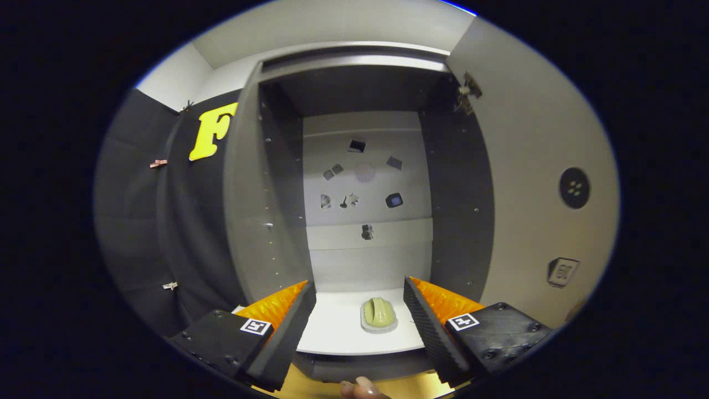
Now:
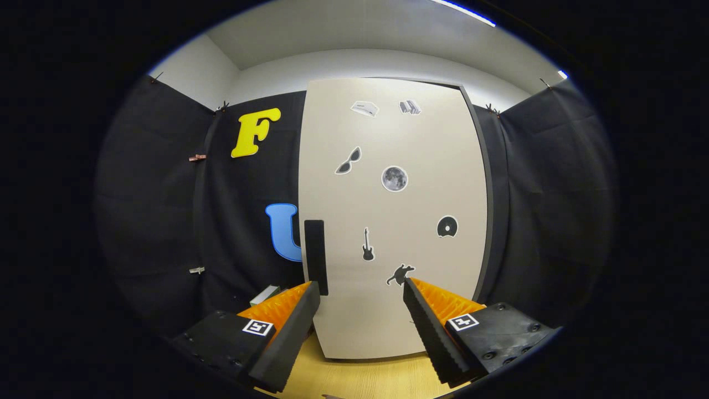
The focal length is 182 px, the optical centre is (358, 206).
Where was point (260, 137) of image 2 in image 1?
[219, 135]
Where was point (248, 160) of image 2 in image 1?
[207, 163]
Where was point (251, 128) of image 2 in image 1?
[210, 126]
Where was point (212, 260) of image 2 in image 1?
[183, 274]
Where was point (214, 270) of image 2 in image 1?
[186, 285]
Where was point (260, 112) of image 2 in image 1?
[221, 108]
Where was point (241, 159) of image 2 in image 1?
[200, 162]
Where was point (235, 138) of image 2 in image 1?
[194, 139]
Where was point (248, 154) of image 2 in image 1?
[206, 156]
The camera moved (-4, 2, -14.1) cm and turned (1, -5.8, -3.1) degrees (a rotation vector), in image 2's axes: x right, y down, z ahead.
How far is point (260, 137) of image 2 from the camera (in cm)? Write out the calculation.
Same point in image 1: (219, 135)
Lens distortion: too large to triangulate
Estimated depth ≈ 81.2 cm
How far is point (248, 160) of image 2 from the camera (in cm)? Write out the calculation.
Same point in image 1: (207, 163)
Lens distortion: too large to triangulate
Estimated depth ≈ 79.5 cm
